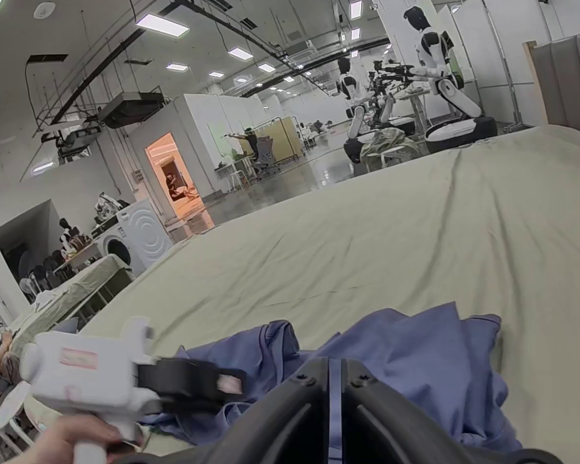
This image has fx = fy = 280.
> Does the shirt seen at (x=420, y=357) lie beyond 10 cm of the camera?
Yes.
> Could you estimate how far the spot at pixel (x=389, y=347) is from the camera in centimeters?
Around 22.7 cm.
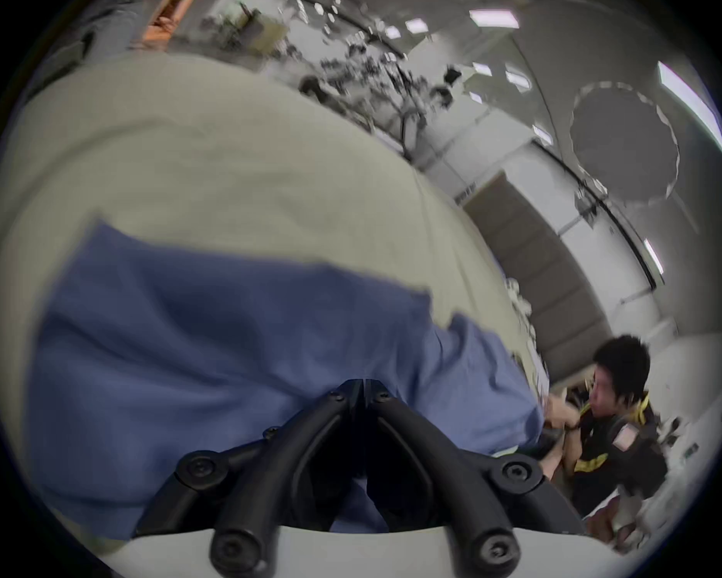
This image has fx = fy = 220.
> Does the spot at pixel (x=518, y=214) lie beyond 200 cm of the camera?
No.
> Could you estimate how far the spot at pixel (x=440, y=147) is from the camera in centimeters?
Around 284.2 cm.
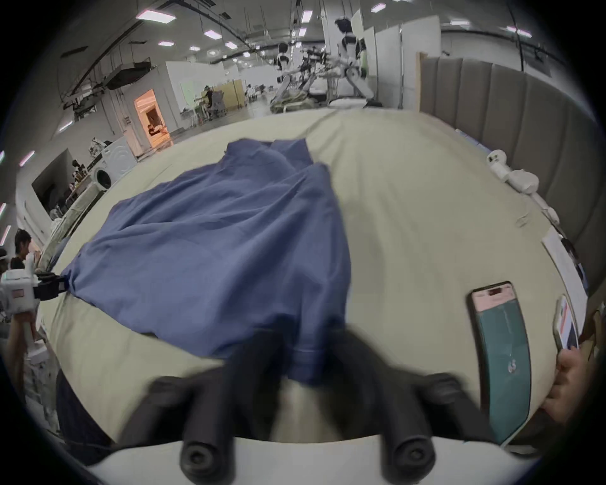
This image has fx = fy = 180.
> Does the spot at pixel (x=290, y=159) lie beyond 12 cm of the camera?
Yes.
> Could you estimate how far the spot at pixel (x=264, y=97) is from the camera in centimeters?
Around 581.9 cm.
